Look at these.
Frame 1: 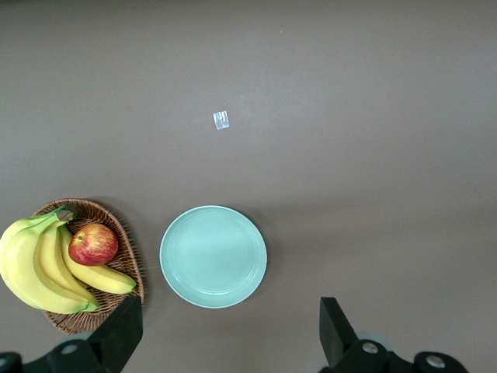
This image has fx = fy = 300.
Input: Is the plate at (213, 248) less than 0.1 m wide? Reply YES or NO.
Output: NO.
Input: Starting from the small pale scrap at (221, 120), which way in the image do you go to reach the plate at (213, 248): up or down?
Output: Down.
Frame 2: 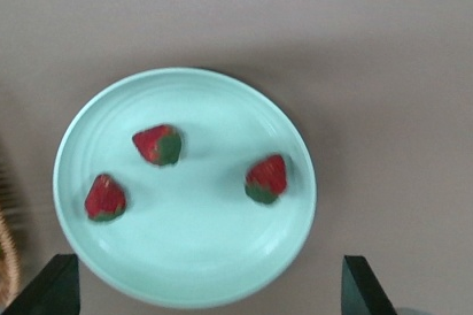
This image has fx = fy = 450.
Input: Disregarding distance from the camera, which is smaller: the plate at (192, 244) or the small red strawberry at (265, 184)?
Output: The small red strawberry.
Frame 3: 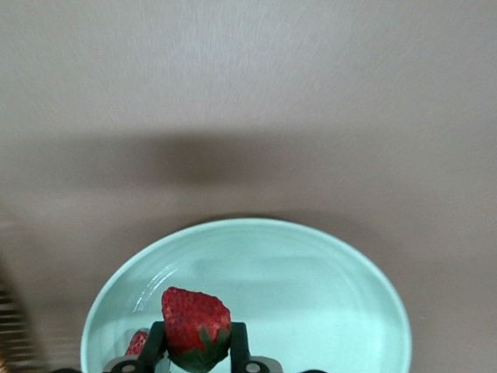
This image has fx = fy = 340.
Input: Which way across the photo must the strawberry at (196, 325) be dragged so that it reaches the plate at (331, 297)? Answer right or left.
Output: Right.
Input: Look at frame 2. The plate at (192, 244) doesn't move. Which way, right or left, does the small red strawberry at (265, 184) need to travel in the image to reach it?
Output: Left.
